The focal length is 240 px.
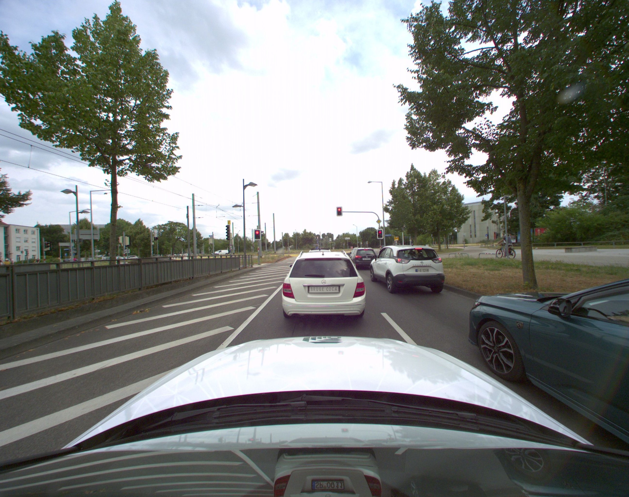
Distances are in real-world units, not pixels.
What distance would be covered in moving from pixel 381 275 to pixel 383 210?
911 inches

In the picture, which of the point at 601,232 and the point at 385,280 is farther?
the point at 601,232

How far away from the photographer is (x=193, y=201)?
3006 centimetres

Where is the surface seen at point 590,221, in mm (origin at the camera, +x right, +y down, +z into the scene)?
(39860, -3713, 34529)

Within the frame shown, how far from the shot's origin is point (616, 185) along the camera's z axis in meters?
38.3

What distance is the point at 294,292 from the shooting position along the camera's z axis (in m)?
4.46

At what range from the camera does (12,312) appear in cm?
403

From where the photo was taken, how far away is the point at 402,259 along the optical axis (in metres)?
7.51

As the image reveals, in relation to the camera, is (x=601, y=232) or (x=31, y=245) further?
(x=31, y=245)

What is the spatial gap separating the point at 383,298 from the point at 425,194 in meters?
29.9

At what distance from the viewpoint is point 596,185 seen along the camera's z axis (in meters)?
49.6

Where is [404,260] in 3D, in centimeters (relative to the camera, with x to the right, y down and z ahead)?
(268, 41, 737)

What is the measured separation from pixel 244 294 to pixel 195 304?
1585mm

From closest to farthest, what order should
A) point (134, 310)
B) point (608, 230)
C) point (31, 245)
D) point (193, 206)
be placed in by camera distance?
point (134, 310) → point (193, 206) → point (608, 230) → point (31, 245)

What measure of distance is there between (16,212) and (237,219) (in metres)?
21.2

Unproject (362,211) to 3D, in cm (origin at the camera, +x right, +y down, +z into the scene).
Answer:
(453, -359, 2425)

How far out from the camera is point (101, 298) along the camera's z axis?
5922mm

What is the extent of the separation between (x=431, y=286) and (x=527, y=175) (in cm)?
413

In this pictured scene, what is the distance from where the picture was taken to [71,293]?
504 cm

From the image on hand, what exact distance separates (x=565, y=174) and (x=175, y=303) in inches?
456

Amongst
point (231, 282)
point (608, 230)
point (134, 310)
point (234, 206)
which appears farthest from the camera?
point (608, 230)

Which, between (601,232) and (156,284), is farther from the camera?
(601,232)

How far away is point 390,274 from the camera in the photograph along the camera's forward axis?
26.2 ft
